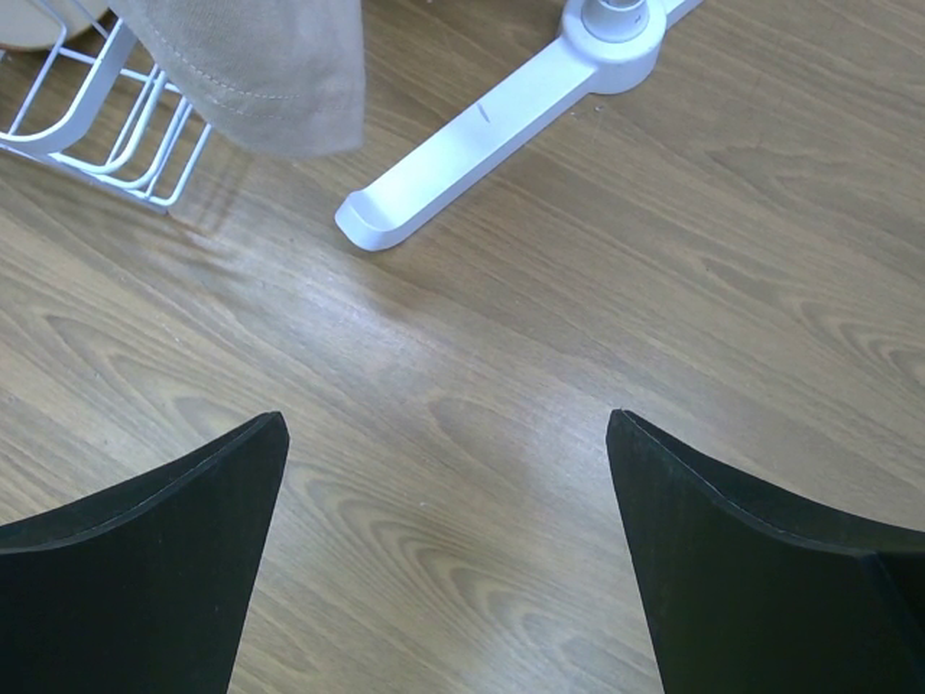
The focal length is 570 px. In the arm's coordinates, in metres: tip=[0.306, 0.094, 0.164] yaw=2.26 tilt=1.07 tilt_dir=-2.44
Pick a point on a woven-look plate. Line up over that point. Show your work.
Woven-look plate: pixel (31, 28)
Going straight down, the gripper lands at: (463, 444)
Offset right in the image ≈ -0.251 m
Offset up in the image ≈ 0.244 m
Image right, in the arm's axes = (cos(yaw), sin(yaw)) = (cos(2.26), sin(2.26)) = (-0.636, 0.772)
Image up, in the arm's axes = (-sin(yaw), cos(yaw)) = (-0.772, -0.636)
Move = offset right × image right + offset up × image up = -0.251 × (-0.636, 0.772) + 0.244 × (-0.772, -0.636) = (-0.029, -0.349) m
Target = tip + move = (0.306, 0.094) + (-0.029, -0.349) = (0.277, -0.255) m
Distance to move = √((-0.029)² + (-0.349)²) = 0.350 m
Lined up before moving (within 0.02 m)? 0.350 ≥ 0.02, so no
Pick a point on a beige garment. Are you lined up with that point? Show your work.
Beige garment: pixel (268, 68)
Going straight down, the gripper lands at: (463, 444)
Offset right in the image ≈ -0.048 m
Offset up in the image ≈ 0.098 m
Image right, in the arm's axes = (cos(yaw), sin(yaw)) = (cos(2.26), sin(2.26)) = (-0.636, 0.772)
Image up, in the arm's axes = (-sin(yaw), cos(yaw)) = (-0.772, -0.636)
Move = offset right × image right + offset up × image up = -0.048 × (-0.636, 0.772) + 0.098 × (-0.772, -0.636) = (-0.045, -0.099) m
Target = tip + move = (0.306, 0.094) + (-0.045, -0.099) = (0.261, -0.005) m
Distance to move = √((-0.045)² + (-0.099)²) = 0.109 m
Lined up (within 0.02 m)? 0.109 ≥ 0.02, so no
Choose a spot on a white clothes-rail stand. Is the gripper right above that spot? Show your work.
White clothes-rail stand: pixel (604, 49)
Going straight down, the gripper lands at: (463, 444)
Offset right in the image ≈ 0.079 m
Offset up in the image ≈ 0.206 m
Image right, in the arm's axes = (cos(yaw), sin(yaw)) = (cos(2.26), sin(2.26)) = (-0.636, 0.772)
Image up, in the arm's axes = (-sin(yaw), cos(yaw)) = (-0.772, -0.636)
Move = offset right × image right + offset up × image up = 0.079 × (-0.636, 0.772) + 0.206 × (-0.772, -0.636) = (-0.209, -0.070) m
Target = tip + move = (0.306, 0.094) + (-0.209, -0.070) = (0.097, 0.024) m
Distance to move = √((-0.209)² + (-0.070)²) = 0.220 m
Lined up (within 0.02 m)? 0.220 ≥ 0.02, so no
